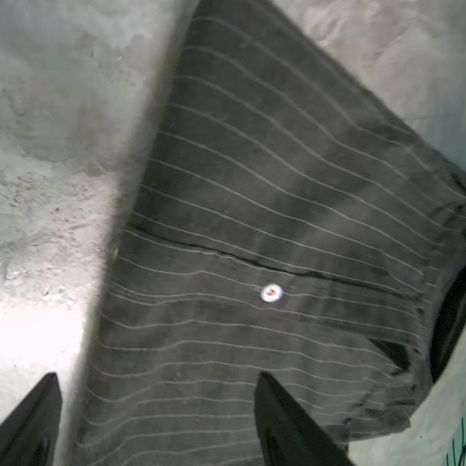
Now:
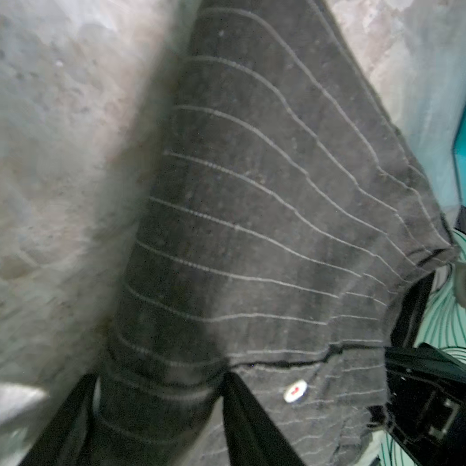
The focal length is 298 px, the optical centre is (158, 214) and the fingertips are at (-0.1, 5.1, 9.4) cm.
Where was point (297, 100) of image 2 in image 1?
[258, 68]
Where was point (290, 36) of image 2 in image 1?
[244, 27]
